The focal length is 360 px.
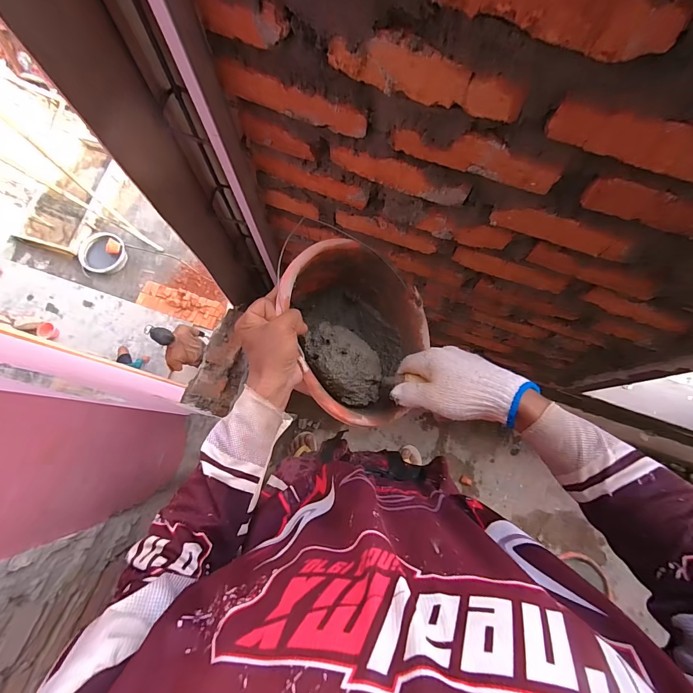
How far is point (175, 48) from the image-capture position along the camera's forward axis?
36.2cm

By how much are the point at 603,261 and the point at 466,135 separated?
28.6 cm

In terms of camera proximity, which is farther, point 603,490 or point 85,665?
point 603,490

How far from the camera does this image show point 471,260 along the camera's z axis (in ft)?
2.03

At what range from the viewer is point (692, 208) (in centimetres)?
37.9

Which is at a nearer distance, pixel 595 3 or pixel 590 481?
pixel 595 3

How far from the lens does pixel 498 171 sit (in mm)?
415

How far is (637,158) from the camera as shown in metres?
0.35

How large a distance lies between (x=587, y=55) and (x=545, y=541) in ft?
5.14

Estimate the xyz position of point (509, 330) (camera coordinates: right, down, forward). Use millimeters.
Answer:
(393, -38, 859)

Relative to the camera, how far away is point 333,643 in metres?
0.17

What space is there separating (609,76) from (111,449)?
703 millimetres

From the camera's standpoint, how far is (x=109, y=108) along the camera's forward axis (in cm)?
49.8

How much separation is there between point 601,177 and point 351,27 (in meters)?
0.30

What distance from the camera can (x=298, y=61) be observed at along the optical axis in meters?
0.38

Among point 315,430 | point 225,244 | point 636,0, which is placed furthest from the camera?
point 315,430

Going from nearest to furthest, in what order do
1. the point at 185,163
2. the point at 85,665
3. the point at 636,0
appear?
the point at 85,665
the point at 636,0
the point at 185,163

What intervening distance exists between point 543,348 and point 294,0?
84.9cm

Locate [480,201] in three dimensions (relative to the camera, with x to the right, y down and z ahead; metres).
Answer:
(0.179, -0.193, 0.477)

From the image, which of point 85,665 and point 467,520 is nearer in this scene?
point 85,665

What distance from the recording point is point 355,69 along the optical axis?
1.180ft

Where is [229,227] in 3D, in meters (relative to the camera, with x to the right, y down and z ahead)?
(-0.299, -0.303, 0.910)

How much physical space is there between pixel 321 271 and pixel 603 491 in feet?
1.37
